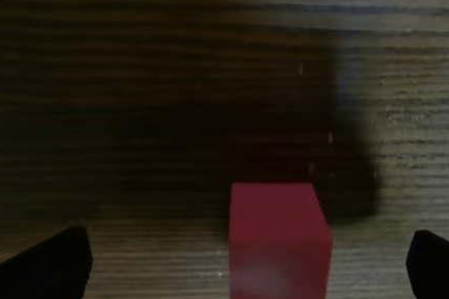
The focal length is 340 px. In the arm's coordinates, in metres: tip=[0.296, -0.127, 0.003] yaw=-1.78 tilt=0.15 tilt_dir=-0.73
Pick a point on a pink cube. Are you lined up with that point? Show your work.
Pink cube: pixel (278, 242)
Going straight down, the gripper lands at: (246, 249)
Offset right in the image ≈ 0.008 m
Offset up in the image ≈ 0.012 m
Image right, in the arm's axes = (cos(yaw), sin(yaw)) = (cos(-1.78), sin(-1.78)) = (-0.208, -0.978)
Image up, in the arm's axes = (-sin(yaw), cos(yaw)) = (0.978, -0.208)
Move = offset right · image right + offset up · image up = 0.008 · (-0.208, -0.978) + 0.012 · (0.978, -0.208) = (0.010, -0.010) m
New position = tip + move = (0.296, -0.127) + (0.010, -0.010) = (0.306, -0.137) m
Length of the move = √(0.010² + (-0.010)²) = 0.014 m
Lined up (within 0.02 m)? 0.014 < 0.02, so yes
